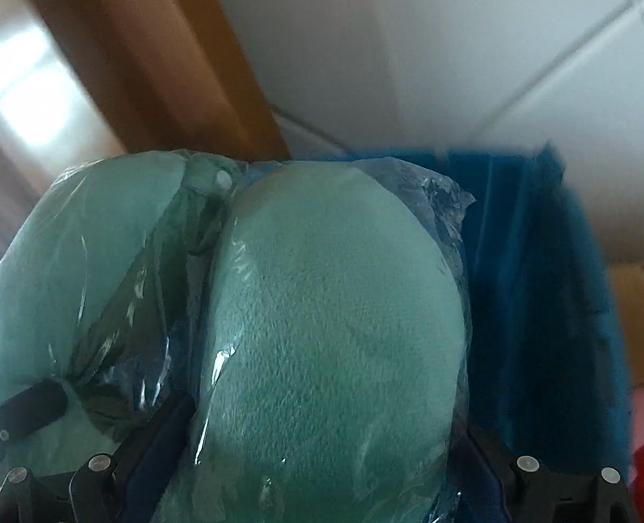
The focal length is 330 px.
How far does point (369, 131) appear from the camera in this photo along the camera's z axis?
387mm

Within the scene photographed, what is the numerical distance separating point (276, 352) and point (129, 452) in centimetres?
4.8

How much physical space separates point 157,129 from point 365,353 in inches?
14.36

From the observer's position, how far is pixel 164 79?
27.4cm

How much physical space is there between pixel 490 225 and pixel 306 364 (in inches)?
9.01

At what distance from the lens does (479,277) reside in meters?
0.285

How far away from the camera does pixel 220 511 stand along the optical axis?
0.066m

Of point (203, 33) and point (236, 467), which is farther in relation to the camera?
point (203, 33)

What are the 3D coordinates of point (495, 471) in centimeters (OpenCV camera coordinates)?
(4.4, 5.1, 6.1)

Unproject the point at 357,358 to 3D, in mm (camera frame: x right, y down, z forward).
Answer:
(9, 25, 81)

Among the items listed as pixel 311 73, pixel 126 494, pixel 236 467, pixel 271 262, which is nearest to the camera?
pixel 126 494

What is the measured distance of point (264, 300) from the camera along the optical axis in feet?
0.293

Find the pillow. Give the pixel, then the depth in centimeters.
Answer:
(333, 356), 8.0 centimeters

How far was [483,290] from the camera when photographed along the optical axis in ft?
0.926

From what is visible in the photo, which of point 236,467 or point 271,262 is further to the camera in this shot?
point 271,262

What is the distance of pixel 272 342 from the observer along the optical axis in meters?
0.083

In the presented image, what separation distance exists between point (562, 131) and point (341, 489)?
1.357 ft

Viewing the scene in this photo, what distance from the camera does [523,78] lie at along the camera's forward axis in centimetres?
26.4
